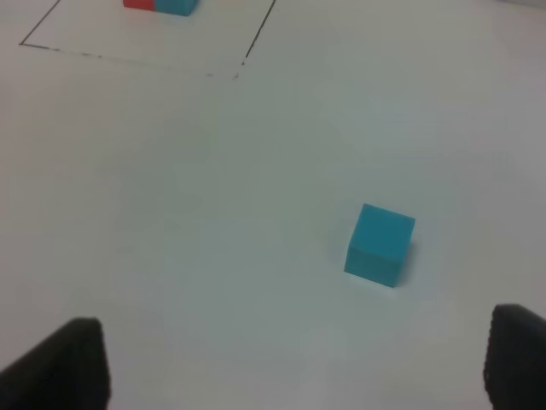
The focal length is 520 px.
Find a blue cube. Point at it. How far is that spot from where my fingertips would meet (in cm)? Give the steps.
Where the fingertips would meet: pixel (285, 335), depth ≈ 12.0 cm
Blue cube: pixel (379, 243), depth ≈ 39.9 cm
Ahead = object depth − fingertip depth = 39.9 − 12.0 = 27.9 cm
Right of the fingertips ≈ 7.7 cm
Down from the fingertips ≈ -0.1 cm
Distance = √(ahead² + right² + down²) = √(27.9² + 7.7² + (-0.1)²) = 28.9 cm
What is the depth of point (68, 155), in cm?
51.5
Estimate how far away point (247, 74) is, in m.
0.602
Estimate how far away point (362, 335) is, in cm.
39.7
